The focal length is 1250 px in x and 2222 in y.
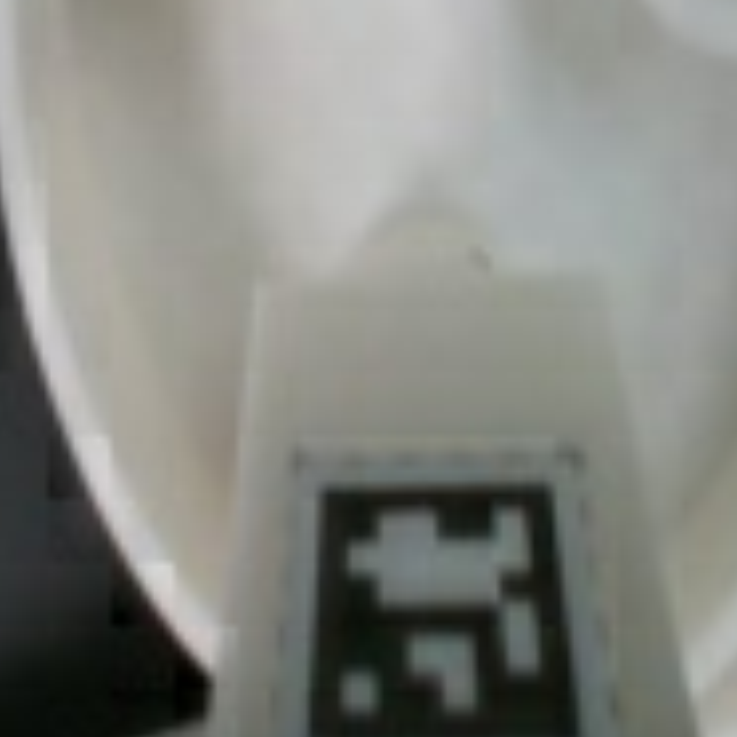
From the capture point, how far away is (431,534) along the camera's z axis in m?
0.09

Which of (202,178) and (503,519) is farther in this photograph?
(202,178)

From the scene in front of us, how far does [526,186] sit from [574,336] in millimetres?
52

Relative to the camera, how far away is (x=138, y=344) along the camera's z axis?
0.15 m

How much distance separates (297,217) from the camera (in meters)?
0.15

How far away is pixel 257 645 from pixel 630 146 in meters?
0.08

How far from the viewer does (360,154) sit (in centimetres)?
15.3

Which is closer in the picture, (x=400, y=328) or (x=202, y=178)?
(x=400, y=328)

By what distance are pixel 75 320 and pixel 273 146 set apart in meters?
0.03

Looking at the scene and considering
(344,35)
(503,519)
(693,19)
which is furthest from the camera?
(344,35)

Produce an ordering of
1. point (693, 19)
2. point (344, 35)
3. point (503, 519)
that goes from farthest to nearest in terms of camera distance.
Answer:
point (344, 35) > point (693, 19) > point (503, 519)

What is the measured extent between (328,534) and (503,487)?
13 millimetres

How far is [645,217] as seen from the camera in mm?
151

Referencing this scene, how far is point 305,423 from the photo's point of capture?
3.78 inches

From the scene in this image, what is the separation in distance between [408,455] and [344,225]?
0.06 meters

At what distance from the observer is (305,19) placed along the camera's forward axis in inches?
5.95

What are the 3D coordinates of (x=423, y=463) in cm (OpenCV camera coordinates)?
(0.4, 0.4, 9.3)

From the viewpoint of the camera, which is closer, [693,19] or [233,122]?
[693,19]

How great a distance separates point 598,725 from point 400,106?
80 millimetres

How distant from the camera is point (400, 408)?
9.7 centimetres

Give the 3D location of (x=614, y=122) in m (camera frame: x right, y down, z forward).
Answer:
(0.030, -0.017, 0.150)

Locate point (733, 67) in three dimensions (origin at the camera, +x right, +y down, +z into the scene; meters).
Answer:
(0.043, -0.020, 0.147)

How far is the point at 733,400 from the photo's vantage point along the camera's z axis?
0.15 meters
